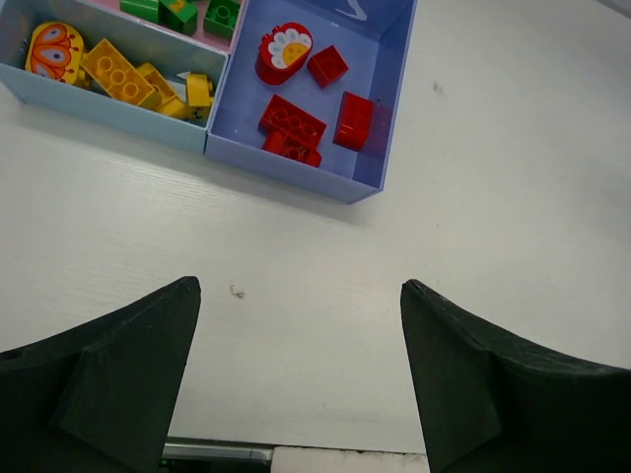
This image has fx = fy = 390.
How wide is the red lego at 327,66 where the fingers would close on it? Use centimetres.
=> Somewhere near 3.8cm.
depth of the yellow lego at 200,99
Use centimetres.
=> That's 35.4cm.
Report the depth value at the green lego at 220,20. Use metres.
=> The camera is 0.382m from the green lego at 220,20.
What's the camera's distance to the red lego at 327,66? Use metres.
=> Roughly 0.417m.
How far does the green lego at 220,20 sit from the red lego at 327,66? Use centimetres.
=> They're about 11.9cm apart.
